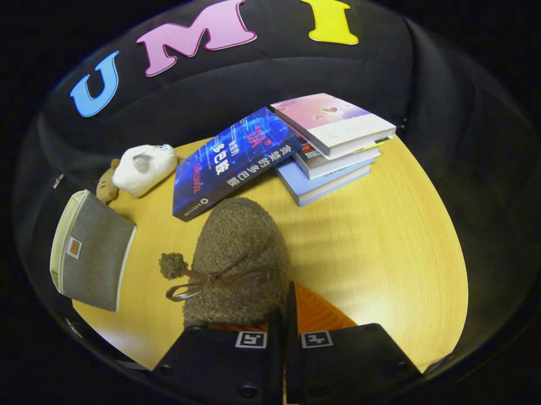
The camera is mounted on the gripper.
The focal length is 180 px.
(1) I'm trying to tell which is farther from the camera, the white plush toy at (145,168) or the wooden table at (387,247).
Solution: The white plush toy.
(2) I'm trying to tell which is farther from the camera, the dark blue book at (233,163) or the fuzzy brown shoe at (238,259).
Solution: The dark blue book.
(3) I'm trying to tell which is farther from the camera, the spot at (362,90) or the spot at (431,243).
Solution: The spot at (362,90).
